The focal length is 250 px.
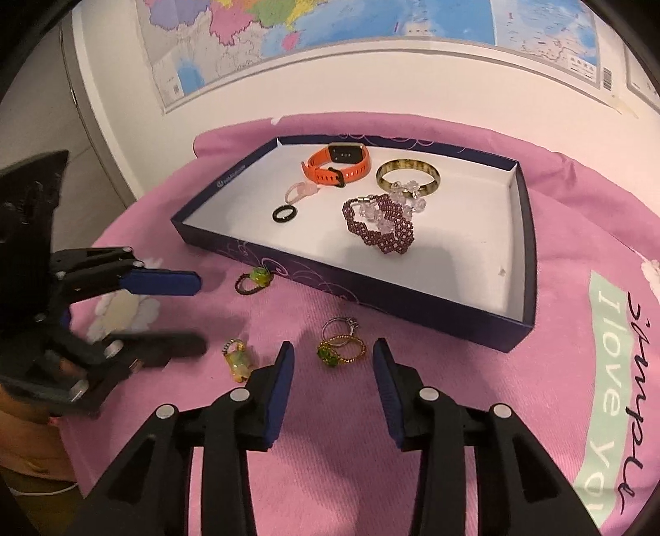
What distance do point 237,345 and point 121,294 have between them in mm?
188

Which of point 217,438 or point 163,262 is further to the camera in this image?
point 163,262

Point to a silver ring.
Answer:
(340, 325)

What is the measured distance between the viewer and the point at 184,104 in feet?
1.403

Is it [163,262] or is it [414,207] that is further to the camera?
[163,262]

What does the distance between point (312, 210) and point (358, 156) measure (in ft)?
0.294

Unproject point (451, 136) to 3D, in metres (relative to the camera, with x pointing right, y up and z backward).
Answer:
(0.142, 0.175, -0.237)

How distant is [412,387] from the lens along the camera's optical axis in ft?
0.266

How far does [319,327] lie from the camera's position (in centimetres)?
14.7

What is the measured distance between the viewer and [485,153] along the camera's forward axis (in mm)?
188

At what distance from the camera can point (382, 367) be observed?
0.099 metres

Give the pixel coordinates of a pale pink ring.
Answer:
(300,190)

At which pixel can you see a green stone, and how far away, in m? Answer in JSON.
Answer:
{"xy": [328, 354], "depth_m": 0.126}

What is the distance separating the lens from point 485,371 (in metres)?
0.110

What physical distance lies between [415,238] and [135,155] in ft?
4.136

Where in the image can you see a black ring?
(284,213)

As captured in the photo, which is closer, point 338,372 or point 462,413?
point 462,413

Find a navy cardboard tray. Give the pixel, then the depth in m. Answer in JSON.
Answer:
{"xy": [412, 292], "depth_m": 0.115}

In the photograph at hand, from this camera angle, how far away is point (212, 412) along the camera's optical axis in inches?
2.52

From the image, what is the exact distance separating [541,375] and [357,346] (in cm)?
11.0

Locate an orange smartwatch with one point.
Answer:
[336, 166]

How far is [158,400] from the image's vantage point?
0.418 ft

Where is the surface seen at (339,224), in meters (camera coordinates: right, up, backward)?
(0.006, 0.048, -0.198)
